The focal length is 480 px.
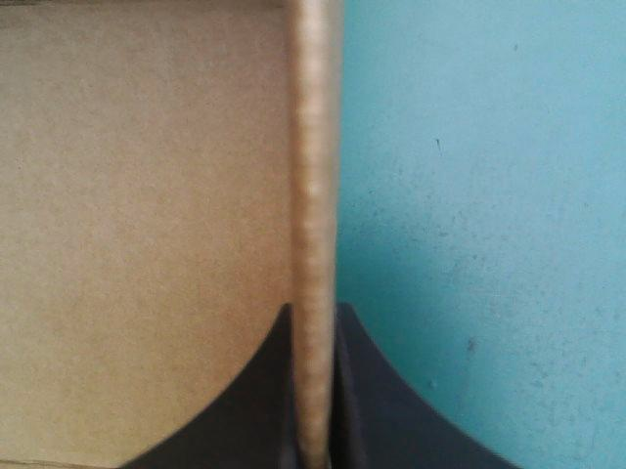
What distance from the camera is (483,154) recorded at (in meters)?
0.348

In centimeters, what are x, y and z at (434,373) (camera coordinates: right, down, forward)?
(8.3, 11.0, 32.9)

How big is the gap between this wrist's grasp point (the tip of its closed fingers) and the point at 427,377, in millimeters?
235

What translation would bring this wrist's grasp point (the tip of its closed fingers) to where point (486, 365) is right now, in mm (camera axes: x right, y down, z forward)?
(114, 70, 199)

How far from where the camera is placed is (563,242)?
1.060ft

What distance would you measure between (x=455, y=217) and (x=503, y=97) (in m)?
0.095

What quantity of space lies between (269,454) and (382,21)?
380mm

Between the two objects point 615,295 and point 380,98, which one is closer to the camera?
point 615,295

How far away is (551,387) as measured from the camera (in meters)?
0.309

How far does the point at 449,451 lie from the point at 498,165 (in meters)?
0.310

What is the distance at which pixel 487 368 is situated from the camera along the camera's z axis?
0.321 meters

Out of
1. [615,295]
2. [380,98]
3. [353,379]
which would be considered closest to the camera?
[353,379]

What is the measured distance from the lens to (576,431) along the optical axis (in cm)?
30.0

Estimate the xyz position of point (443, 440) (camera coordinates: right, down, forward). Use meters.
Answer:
(0.018, 0.031, 0.067)

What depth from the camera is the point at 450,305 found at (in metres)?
0.335

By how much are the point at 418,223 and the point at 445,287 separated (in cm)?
4.9

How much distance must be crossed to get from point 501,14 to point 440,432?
0.365 m

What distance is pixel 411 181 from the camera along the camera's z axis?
359mm

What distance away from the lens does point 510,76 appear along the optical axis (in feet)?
1.160

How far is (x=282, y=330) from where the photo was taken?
10.2 centimetres

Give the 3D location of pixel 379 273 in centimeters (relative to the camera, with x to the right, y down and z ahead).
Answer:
(4.9, 4.5, 35.2)

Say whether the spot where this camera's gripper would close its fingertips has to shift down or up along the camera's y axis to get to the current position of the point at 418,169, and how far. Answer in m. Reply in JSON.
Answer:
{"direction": "up", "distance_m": 0.064}

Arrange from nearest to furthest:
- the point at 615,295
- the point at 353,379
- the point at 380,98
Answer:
the point at 353,379 < the point at 615,295 < the point at 380,98

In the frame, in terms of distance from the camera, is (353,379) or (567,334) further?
(567,334)

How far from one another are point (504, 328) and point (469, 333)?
0.072ft

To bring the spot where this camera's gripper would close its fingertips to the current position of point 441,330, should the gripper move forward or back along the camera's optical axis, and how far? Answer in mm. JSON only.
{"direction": "forward", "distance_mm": 211}
